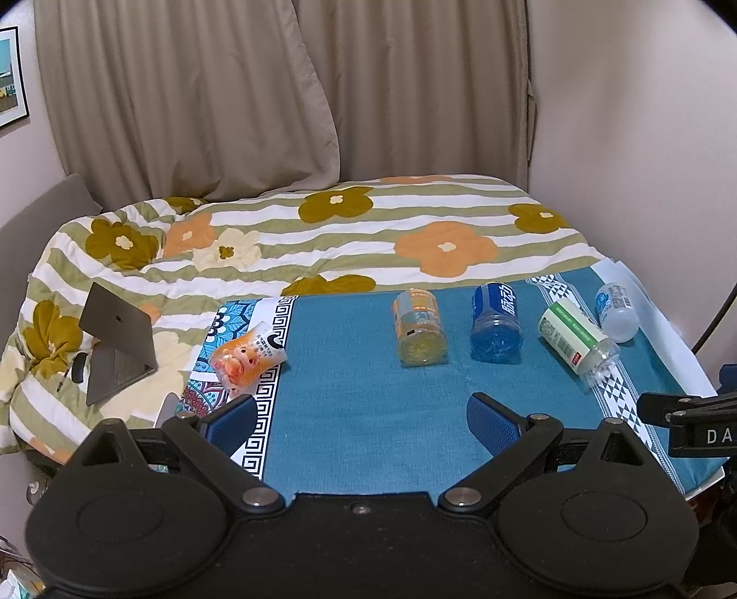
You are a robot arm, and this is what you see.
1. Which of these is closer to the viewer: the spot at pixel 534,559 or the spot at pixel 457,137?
spot at pixel 534,559
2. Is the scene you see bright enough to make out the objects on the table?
Yes, the scene is well lit and the objects on the table are easy to make out.
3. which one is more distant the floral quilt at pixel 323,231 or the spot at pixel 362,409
floral quilt at pixel 323,231
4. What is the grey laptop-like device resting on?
It is resting on the striped, flower-patterned bed cover.
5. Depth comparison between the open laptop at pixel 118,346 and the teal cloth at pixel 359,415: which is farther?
open laptop
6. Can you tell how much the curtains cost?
No, I can't tell their price from the photo.
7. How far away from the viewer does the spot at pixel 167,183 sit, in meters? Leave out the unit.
1.344
